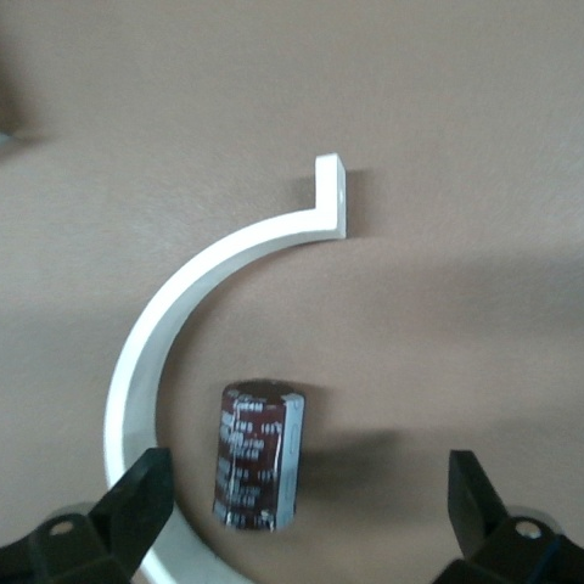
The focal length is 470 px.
Input: What side-to-side motion aligns the claw with the capacitor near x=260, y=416? Answer in centimeters. Positive means right.
Output: -1.6
Input: is the white curved bracket left of the jaws
Output: yes
Input: How far must I push the gripper forward so the fingertips line up with the white curved bracket? Answer in centimeters.
Output: 1.1
Input: Tell me the distance from the camera to the capacitor. Answer in centimeters.
Output: 15.7
